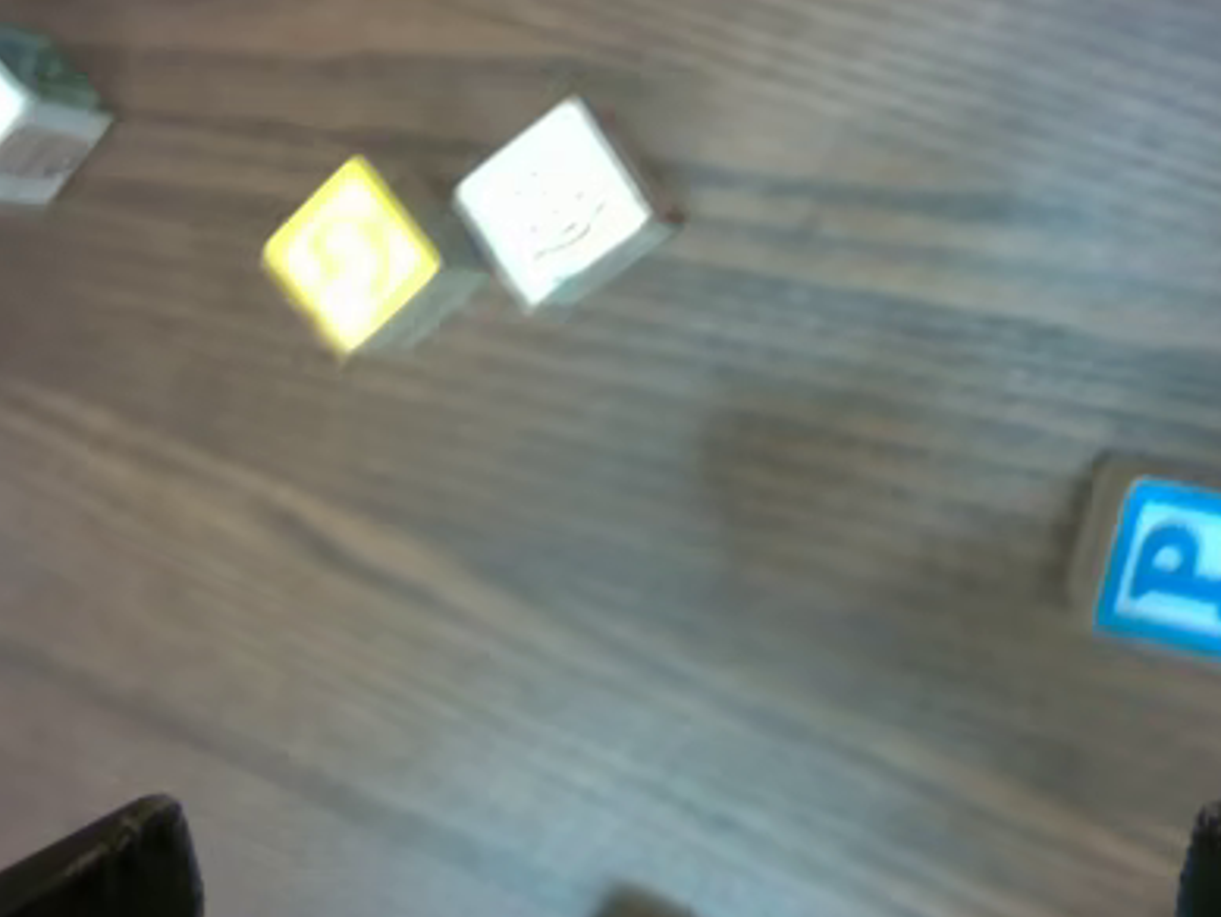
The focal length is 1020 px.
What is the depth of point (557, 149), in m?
0.20
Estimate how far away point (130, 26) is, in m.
0.24
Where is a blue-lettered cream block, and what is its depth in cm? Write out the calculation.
Position in the image: (1181, 551)
Endpoints: (1158, 644), (1198, 489)
Apparent span = √((1198 - 1158)² + (644 - 489)²) = 160 px
Physical span ≈ 3.0 cm
Depth = focal length × physical span / apparent span = 1020 × 3.0 / 160 = 19.1 cm
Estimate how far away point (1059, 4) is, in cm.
20.3
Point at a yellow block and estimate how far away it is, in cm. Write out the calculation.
Position in the image: (353, 262)
Endpoints: (305, 204), (401, 312)
Apparent span = √((401 - 305)² + (312 - 204)²) = 144 px
Physical span ≈ 3.0 cm
Depth = focal length × physical span / apparent span = 1020 × 3.0 / 144 = 21.2 cm
